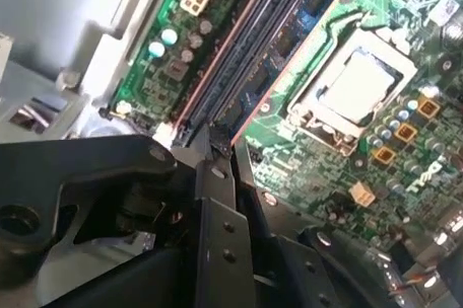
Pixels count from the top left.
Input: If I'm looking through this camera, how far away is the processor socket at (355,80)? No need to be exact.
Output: Looks like 23 cm.
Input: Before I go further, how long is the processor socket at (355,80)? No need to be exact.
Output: It's 7 cm long.
